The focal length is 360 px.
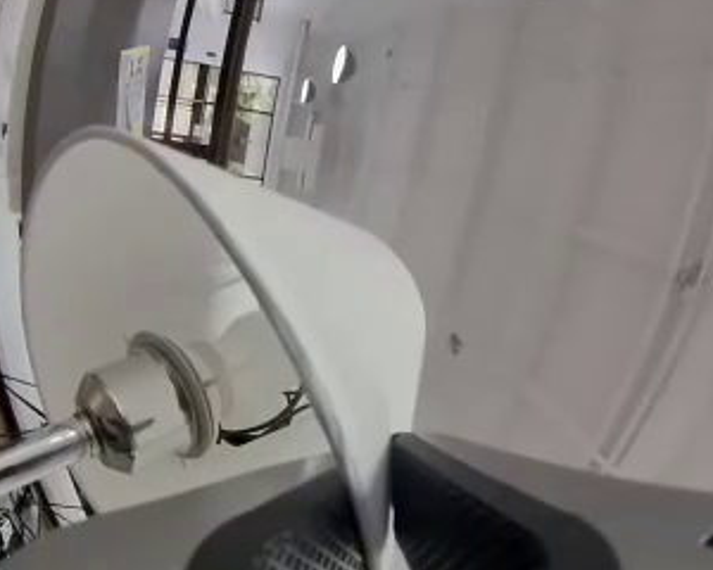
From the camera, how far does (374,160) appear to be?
421.8 centimetres

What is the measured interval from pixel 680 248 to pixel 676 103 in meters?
0.855

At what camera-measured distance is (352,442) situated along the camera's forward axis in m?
0.084

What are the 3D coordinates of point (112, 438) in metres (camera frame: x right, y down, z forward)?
(-0.099, 0.063, 0.124)

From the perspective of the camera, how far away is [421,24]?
330.9 cm

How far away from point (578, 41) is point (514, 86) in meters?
0.616

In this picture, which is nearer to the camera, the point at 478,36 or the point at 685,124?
the point at 685,124

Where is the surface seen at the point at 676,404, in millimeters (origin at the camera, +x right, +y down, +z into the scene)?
(1858, 722, 1625)

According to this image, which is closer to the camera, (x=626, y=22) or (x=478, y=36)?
(x=626, y=22)

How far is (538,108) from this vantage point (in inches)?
91.99

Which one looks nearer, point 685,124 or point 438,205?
point 685,124

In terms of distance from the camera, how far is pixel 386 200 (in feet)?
13.282

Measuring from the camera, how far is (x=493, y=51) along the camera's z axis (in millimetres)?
2599

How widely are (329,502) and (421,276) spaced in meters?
3.580

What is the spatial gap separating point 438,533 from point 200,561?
56 millimetres

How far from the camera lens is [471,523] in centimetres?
6.8

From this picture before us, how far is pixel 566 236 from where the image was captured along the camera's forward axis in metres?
2.256

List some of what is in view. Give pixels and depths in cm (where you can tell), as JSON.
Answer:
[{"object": "shade", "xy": [305, 305]}, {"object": "bulb socket", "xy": [148, 393], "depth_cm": 13.1}]
